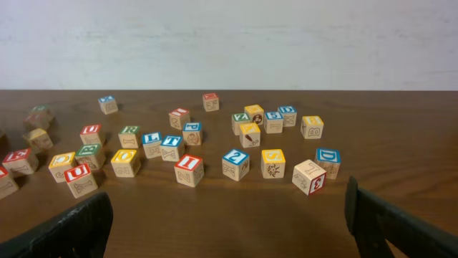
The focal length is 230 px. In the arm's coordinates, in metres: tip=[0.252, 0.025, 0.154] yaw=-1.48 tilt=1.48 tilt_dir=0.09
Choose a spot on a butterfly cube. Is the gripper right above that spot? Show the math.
Butterfly cube: pixel (236, 158)
Spot straight below the gripper: below the picture
Gap right in the picture: about 0.006 m
Gap up in the picture: about 0.199 m
Picture right, in the arm's axes = (cos(yaw), sin(yaw)) = (cos(-1.48), sin(-1.48)) = (0.091, -0.996)
Picture up, in the arm's axes = (-sin(yaw), cos(yaw)) = (0.996, 0.091)
Move = gap right * picture right + gap up * picture up = 0.006 * (0.091, -0.996) + 0.199 * (0.996, 0.091) = (0.199, 0.012) m
Goal = tip + move = (0.252, 0.025) + (0.199, 0.012) = (0.451, 0.037) m
Distance to move = sqrt(0.199^2 + 0.012^2) = 0.199 m
Lined up (within 0.02 m)? 0.199 >= 0.02, so no
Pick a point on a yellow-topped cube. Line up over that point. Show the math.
Yellow-topped cube: pixel (312, 125)
Spot straight below the gripper: below the picture
Gap right in the picture: about 0.141 m
Gap up in the picture: about 0.287 m
Picture right, in the arm's axes = (cos(yaw), sin(yaw)) = (cos(-1.48), sin(-1.48)) = (0.091, -0.996)
Picture up, in the arm's axes = (-sin(yaw), cos(yaw)) = (0.996, 0.091)
Move = gap right * picture right + gap up * picture up = 0.141 * (0.091, -0.996) + 0.287 * (0.996, 0.091) = (0.299, -0.114) m
Goal = tip + move = (0.252, 0.025) + (0.299, -0.114) = (0.551, -0.089) m
Distance to move = sqrt(0.299^2 + (-0.114)^2) = 0.320 m
Lined up to begin with (within 0.02 m)? 0.320 >= 0.02, so no
